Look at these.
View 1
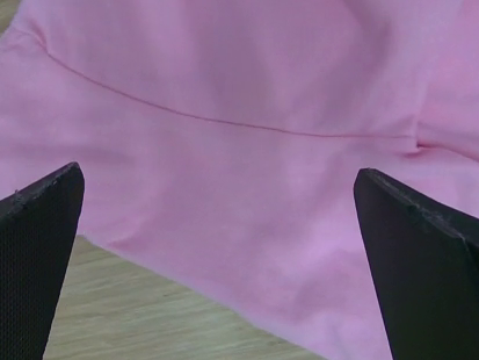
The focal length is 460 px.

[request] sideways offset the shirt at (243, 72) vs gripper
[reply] 10 millimetres right
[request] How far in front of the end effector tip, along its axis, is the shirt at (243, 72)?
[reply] 83 millimetres
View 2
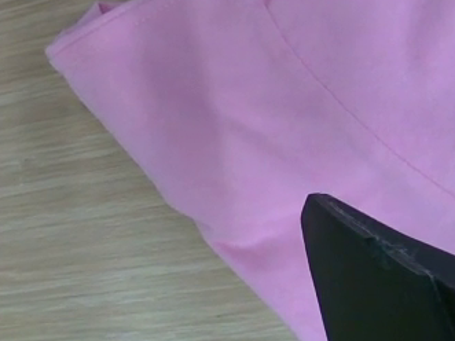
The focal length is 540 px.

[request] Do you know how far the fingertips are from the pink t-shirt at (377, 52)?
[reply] 134 millimetres
